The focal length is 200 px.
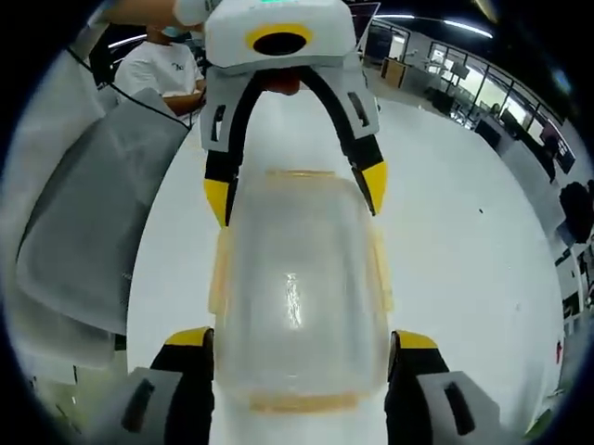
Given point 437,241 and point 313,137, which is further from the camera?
point 313,137

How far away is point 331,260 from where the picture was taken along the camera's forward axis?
17.5cm

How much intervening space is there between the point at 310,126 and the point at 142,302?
40.8 centimetres

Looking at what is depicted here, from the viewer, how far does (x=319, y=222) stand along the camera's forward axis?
0.19m

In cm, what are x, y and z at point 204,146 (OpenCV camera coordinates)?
(-7.0, -6.6, 12.4)

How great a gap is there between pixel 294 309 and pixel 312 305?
1.5cm

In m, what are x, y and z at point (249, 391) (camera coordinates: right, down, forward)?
(-0.036, 0.117, 0.109)

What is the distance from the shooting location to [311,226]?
0.626 feet

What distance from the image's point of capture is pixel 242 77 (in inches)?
3.78

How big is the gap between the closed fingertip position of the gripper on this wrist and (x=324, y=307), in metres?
0.03

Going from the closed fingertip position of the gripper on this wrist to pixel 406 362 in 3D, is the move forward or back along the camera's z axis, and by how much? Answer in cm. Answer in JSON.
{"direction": "back", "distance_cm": 6.5}

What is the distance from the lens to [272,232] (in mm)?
188

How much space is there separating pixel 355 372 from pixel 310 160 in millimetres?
280

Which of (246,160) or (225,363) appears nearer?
(225,363)

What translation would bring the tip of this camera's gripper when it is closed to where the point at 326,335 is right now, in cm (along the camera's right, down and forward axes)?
(1.1, 2.3, 1.1)

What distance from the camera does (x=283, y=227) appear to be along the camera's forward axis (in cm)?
19.0

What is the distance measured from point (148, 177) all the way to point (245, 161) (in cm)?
19.8

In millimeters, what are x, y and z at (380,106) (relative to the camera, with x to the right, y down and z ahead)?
(250, -391, 456)

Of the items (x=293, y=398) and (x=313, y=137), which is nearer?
(x=293, y=398)

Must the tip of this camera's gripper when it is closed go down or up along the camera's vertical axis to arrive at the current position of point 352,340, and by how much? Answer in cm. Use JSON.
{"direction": "down", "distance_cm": 2.7}

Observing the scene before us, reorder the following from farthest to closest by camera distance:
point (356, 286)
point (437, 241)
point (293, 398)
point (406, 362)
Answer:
point (437, 241)
point (356, 286)
point (293, 398)
point (406, 362)

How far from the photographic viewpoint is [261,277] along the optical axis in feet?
0.55

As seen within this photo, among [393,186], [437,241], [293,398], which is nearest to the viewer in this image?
[293,398]

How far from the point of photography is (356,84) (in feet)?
0.33

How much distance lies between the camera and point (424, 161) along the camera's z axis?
316 mm

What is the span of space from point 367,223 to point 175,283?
0.717 ft

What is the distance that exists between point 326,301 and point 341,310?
14mm
